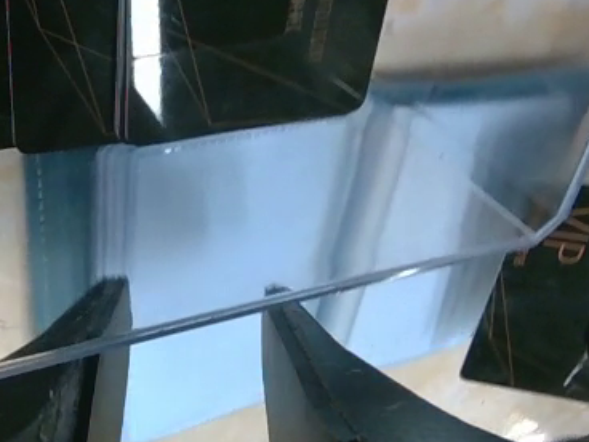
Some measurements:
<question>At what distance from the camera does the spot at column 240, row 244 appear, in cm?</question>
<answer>18.3</answer>
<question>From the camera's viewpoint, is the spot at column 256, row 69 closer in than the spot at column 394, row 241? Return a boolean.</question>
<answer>True</answer>
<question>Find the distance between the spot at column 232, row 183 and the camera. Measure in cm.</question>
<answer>16.9</answer>
